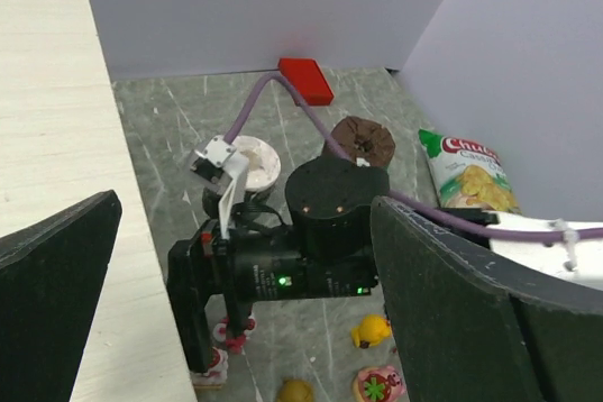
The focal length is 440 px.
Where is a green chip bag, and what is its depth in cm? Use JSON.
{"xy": [467, 173], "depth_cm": 77.7}
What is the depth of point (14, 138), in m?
0.267
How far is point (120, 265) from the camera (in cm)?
23.3
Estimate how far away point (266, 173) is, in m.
0.629
